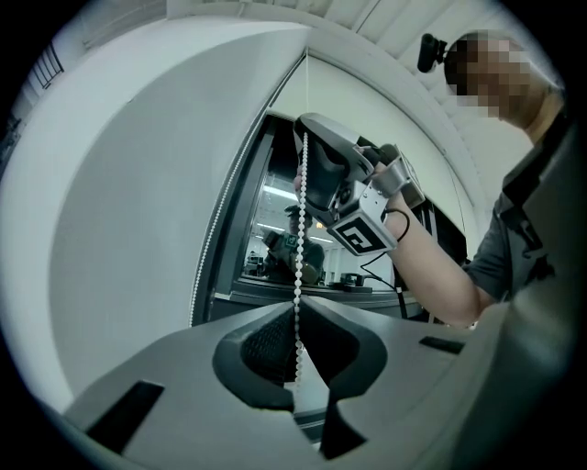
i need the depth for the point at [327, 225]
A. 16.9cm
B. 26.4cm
A
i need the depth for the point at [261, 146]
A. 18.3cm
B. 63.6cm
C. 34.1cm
C
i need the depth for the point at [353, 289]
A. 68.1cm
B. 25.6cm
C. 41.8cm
C
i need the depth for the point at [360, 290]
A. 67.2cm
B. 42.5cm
B
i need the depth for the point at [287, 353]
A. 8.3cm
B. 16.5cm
A
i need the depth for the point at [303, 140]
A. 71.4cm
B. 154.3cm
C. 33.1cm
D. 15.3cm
D
